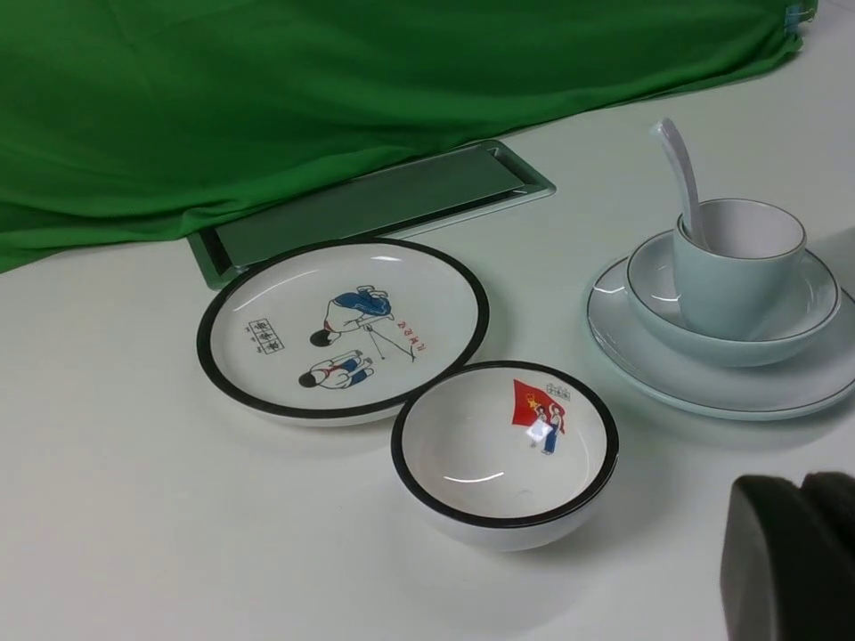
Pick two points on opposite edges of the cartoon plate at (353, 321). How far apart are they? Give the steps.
Physical size ≈ 19.0 cm
Edge pixels: (196, 340), (486, 326)
Size in the image = sqrt((486 - 196)^2 + (340 - 326)^2) = 290 px
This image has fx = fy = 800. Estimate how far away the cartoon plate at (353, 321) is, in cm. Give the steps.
Distance = focal length * physical size / size in the image = 800 * 19.0 / 290 = 52.4 cm
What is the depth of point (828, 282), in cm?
51.2
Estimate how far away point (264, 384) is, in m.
0.514
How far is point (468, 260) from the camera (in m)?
0.628
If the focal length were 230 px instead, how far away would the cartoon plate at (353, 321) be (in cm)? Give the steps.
Distance = focal length * physical size / size in the image = 230 * 19.0 / 290 = 15.1 cm
